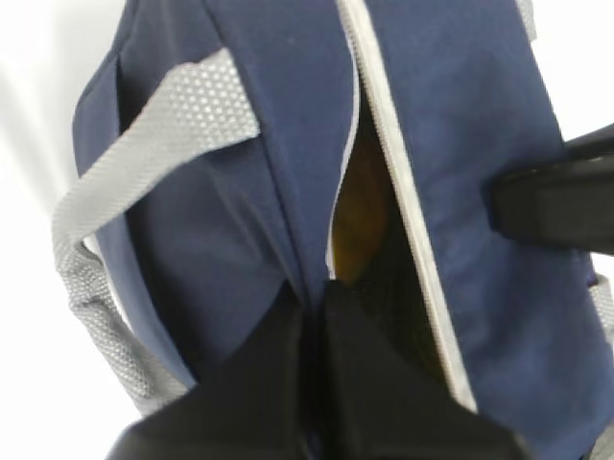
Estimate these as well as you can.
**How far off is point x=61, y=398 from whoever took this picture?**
~29.2 cm

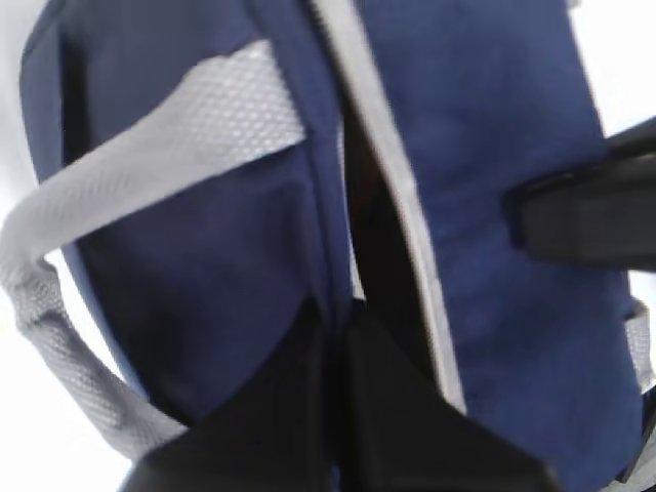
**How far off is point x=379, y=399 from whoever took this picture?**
~7.6 cm

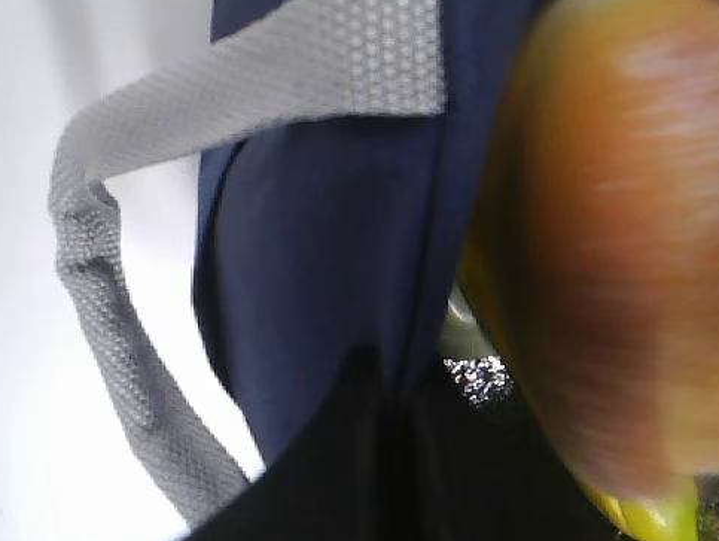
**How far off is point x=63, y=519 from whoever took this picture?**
~31.6 cm

